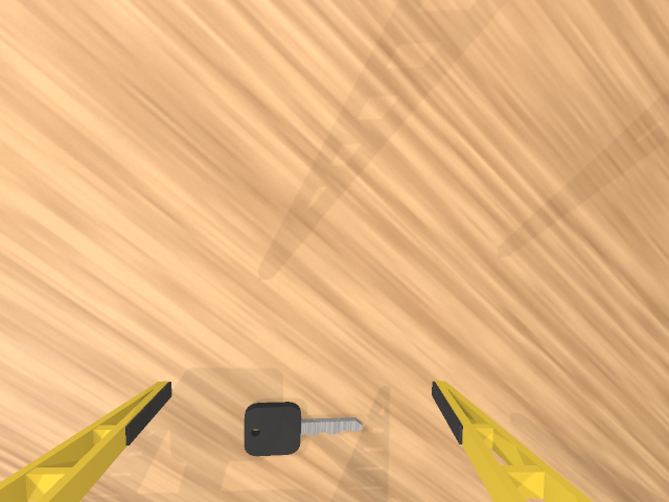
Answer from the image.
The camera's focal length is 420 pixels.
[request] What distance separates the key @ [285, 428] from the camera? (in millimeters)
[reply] Roughly 181 mm.
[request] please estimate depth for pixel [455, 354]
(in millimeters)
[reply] Roughly 187 mm.
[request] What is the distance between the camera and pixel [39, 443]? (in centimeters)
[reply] Roughly 17.2 cm.
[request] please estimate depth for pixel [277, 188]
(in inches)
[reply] Roughly 6.2 in.
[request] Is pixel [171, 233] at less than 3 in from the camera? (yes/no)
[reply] No.
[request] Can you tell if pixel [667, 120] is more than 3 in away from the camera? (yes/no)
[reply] Yes.
